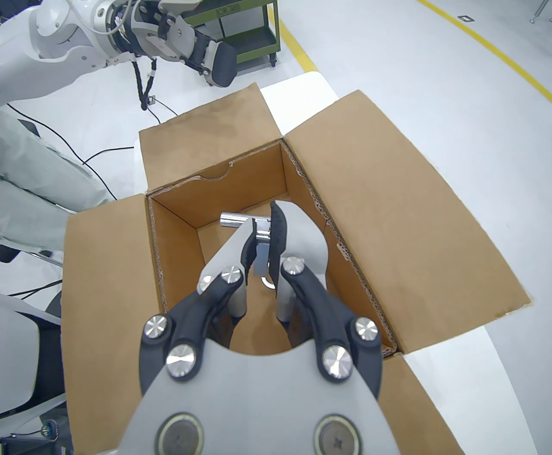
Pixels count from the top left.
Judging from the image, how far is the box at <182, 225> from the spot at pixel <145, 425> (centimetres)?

That's roughly 37.1 centimeters.

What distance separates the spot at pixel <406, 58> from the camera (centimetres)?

The spot at pixel <406, 58> sits about 138.2 centimeters away.

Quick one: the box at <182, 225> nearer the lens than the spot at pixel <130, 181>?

Yep.

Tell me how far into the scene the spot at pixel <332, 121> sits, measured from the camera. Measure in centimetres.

It's about 28.5 centimeters away.

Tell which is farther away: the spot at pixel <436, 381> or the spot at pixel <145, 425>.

I think the spot at pixel <436, 381>.

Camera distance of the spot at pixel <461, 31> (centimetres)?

Somewhere near 142.0 centimeters.

